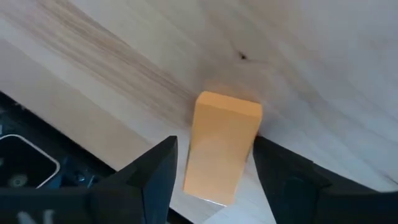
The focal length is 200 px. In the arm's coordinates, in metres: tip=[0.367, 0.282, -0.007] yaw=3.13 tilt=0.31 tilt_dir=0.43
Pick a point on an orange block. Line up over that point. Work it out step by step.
Orange block: at (221, 147)
Going straight down, the gripper lands at: (218, 147)
Offset right in the image ≈ 0.003 m
Offset up in the image ≈ 0.006 m
Image right, in the arm's axes = (cos(yaw), sin(yaw)) = (cos(3.13), sin(3.13)) = (-1.000, 0.012)
Image up, in the arm's axes = (-sin(yaw), cos(yaw)) = (-0.012, -1.000)
Move = offset right × image right + offset up × image up = 0.003 × (-1.000, 0.012) + 0.006 × (-0.012, -1.000) = (-0.003, -0.006) m
Goal = tip + move = (0.367, 0.282) + (-0.003, -0.006) = (0.364, 0.276) m
Length of the move = √((-0.003)² + (-0.006)²) = 0.007 m
Lined up already (within 0.02 m)? 0.007 < 0.02, so yes
